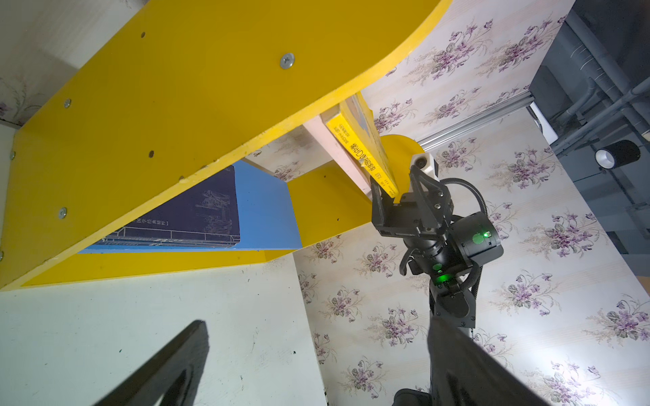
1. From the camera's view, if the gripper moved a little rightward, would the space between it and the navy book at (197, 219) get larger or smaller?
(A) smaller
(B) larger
(B)
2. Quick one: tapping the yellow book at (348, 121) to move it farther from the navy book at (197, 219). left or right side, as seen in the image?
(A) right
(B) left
(B)
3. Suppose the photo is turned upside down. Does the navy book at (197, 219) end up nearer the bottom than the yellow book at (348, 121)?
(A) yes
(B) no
(B)
